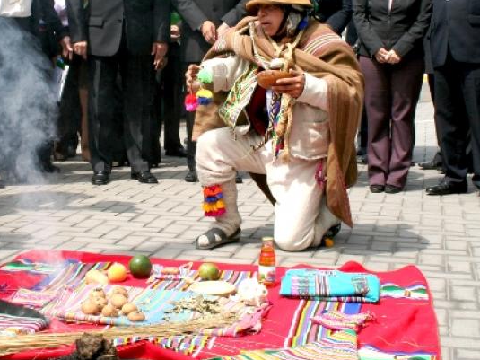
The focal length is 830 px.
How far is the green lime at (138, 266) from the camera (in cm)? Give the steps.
Edge pixels: (140, 254), (140, 279)
Actual size ≈ 12.7 cm
Size in the image = 279 − 254 = 25 px
Depth = focal length × actual size ÷ size in the image = 830 × 12.7 ÷ 25 = 421.6 cm
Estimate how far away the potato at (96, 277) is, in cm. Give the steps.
Edge pixels: (84, 277), (108, 280)
Actual size ≈ 12.3 cm
Size in the image = √((108 − 84)² + (280 − 277)²) = 24 px
Depth = focal length × actual size ÷ size in the image = 830 × 12.3 ÷ 24 = 425.4 cm
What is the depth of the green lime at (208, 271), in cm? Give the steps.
Edge pixels: (198, 272), (220, 272)
Actual size ≈ 11.8 cm
Size in the image = 220 − 198 = 22 px
Depth = focal length × actual size ÷ size in the image = 830 × 11.8 ÷ 22 = 445.2 cm
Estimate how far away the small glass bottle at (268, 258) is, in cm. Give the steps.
Edge pixels: (267, 237), (267, 286)
Actual size ≈ 25.2 cm
Size in the image = 286 − 237 = 49 px
Depth = focal length × actual size ÷ size in the image = 830 × 25.2 ÷ 49 = 426.9 cm
